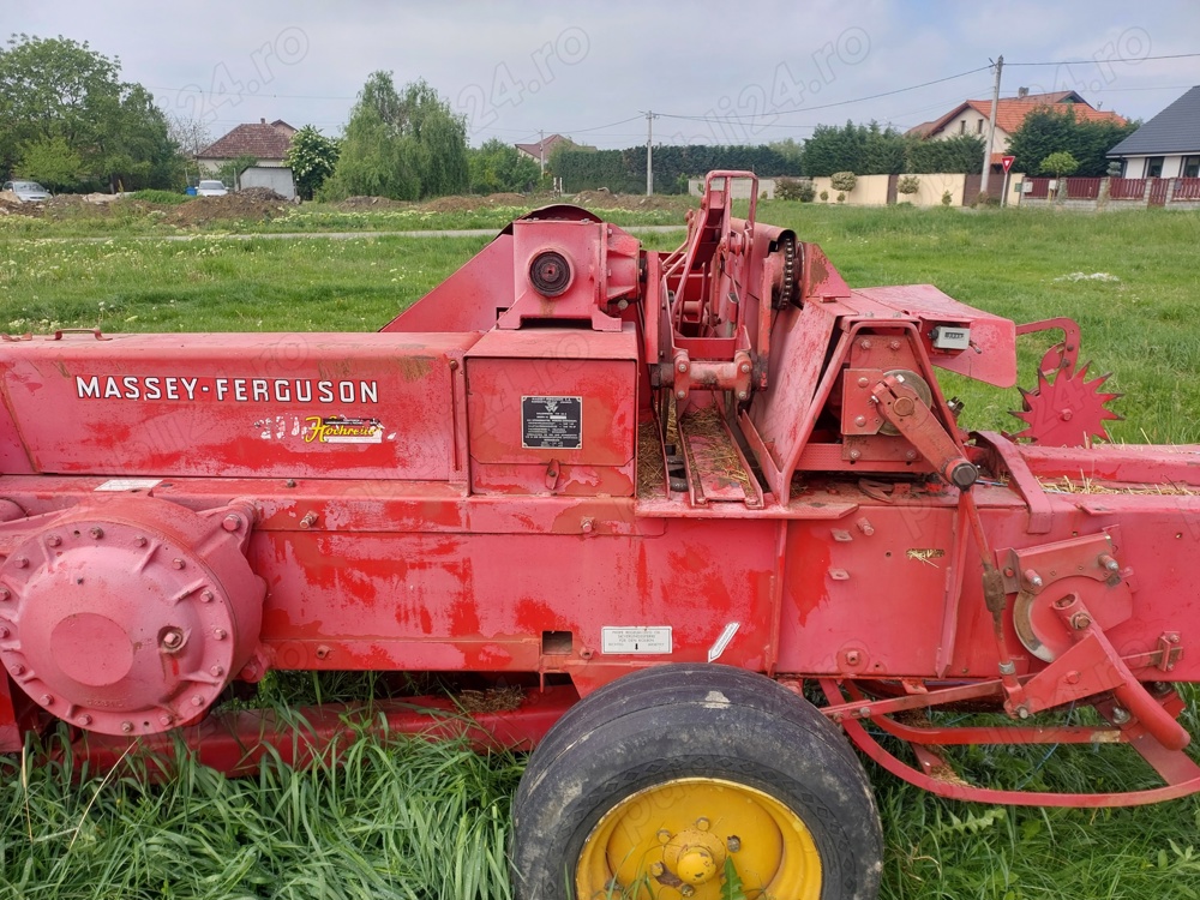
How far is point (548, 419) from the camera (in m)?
1.780
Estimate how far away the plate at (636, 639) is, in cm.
186.6
